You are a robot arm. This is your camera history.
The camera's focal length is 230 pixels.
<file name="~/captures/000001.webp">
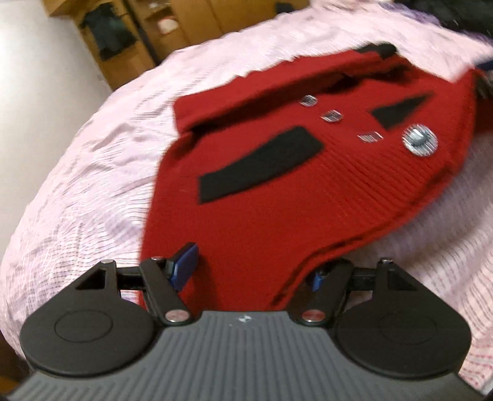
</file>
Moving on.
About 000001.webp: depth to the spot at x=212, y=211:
18.1 centimetres
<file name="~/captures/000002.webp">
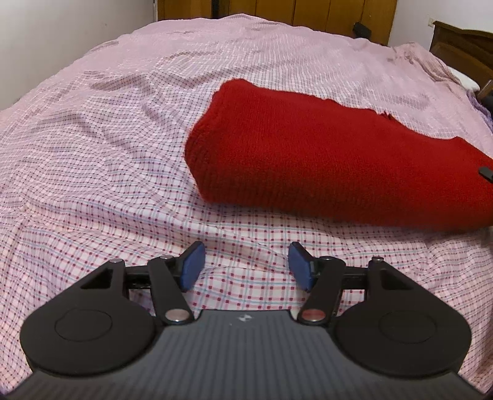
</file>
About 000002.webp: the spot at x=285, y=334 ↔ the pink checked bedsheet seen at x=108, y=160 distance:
23.8 centimetres
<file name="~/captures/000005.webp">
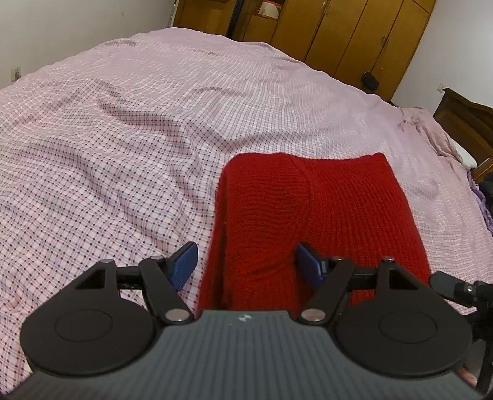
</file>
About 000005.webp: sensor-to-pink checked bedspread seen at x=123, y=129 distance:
24.7 centimetres
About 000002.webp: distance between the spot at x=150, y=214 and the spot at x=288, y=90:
28.7 centimetres
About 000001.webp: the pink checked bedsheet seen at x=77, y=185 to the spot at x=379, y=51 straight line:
64.2 centimetres
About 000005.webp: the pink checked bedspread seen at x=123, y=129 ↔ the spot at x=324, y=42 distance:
261.7 centimetres
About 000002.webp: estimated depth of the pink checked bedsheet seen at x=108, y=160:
21.4 centimetres
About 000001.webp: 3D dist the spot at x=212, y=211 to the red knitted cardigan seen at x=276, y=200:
5.3 centimetres
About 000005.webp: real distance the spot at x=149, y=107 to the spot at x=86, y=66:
31.3 centimetres
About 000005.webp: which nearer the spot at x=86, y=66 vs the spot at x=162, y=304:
The spot at x=162, y=304
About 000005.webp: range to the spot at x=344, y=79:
229.3 centimetres
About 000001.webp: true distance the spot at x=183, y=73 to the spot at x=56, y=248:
69.1 centimetres
